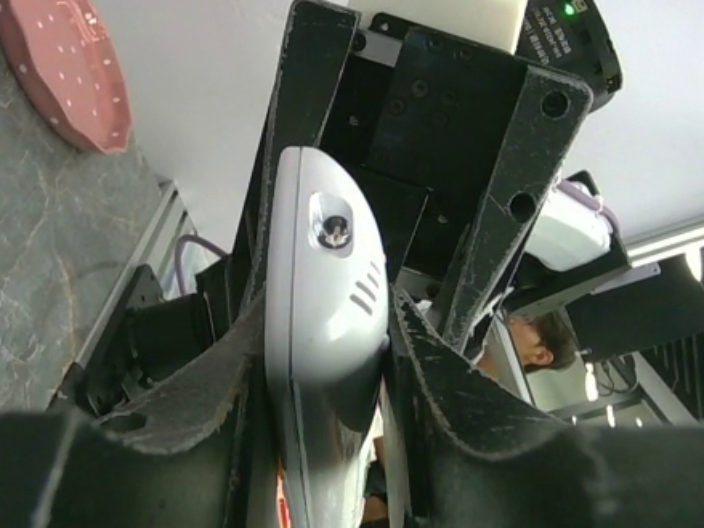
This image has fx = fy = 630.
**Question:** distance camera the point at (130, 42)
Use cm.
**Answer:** 68.6

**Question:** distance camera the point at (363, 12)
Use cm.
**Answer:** 20.5

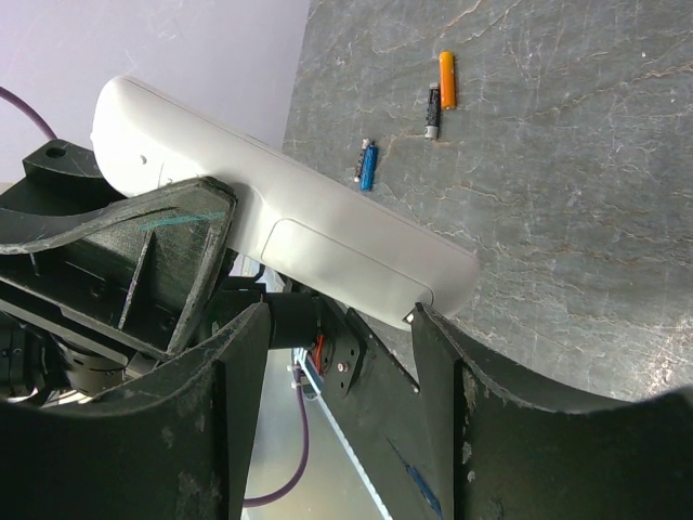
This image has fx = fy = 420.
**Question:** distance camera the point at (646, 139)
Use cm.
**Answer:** 20.2

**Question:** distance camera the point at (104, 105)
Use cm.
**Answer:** 12.9

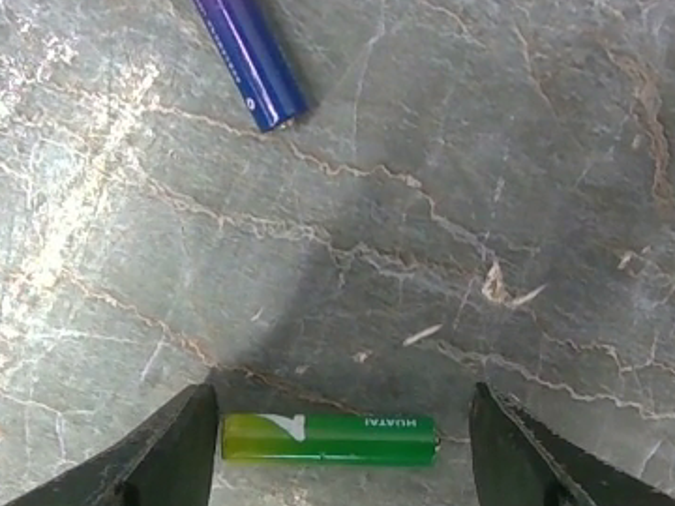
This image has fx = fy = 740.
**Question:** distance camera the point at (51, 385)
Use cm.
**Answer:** 15.2

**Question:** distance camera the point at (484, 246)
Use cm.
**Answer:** 14.5

